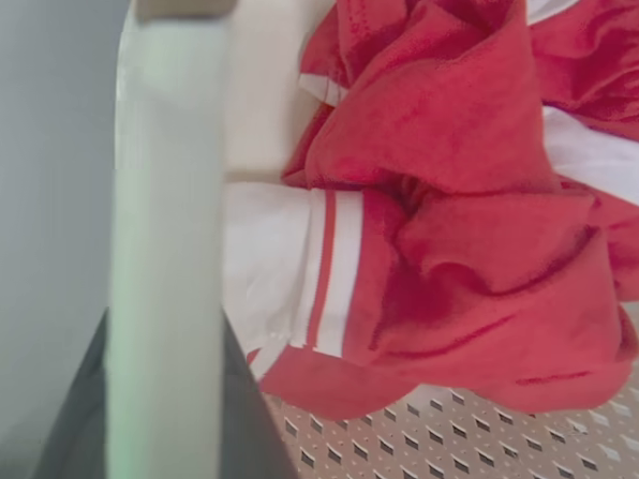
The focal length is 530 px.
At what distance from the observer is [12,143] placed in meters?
0.196

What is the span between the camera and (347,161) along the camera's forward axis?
0.644 feet

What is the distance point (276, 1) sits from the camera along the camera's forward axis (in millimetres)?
207

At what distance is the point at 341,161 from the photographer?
0.197 m

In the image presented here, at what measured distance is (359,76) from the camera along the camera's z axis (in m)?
0.196

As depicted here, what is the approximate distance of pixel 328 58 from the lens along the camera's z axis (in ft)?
0.683

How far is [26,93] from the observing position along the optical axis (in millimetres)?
193

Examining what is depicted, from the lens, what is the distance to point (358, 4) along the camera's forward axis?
196 millimetres
